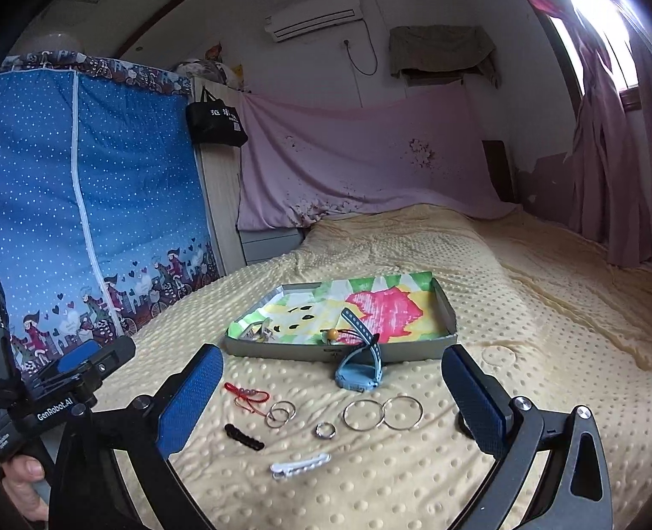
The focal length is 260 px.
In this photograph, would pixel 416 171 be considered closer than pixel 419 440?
No

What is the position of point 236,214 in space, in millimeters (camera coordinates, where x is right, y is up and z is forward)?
(-602, 338, 1665)

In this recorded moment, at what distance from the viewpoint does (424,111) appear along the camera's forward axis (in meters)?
1.52

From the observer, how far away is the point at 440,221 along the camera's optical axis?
114.3 centimetres

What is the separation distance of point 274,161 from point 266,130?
304 millimetres

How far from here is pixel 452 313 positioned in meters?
0.35

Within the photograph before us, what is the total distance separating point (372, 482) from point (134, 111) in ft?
4.86

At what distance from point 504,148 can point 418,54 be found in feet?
2.94

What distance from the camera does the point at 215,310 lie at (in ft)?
1.79

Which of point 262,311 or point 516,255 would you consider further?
point 516,255

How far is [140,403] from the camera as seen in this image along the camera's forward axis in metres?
0.06

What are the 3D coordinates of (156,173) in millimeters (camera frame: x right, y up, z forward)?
(-787, 428, 972)

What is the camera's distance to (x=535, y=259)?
683 mm

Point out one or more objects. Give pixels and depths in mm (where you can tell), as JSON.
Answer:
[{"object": "bead ring", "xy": [333, 335]}, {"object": "grey tray", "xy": [445, 310], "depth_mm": 396}, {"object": "black clip", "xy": [244, 437], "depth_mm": 230}, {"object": "white clip", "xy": [300, 464], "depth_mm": 189}, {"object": "red cord", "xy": [245, 395]}, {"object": "blue watch", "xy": [359, 370], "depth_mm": 312}]

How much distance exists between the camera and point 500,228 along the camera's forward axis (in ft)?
3.60

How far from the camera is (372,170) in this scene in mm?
1663

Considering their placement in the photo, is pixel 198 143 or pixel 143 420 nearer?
pixel 143 420

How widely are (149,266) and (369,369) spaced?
40.17 inches
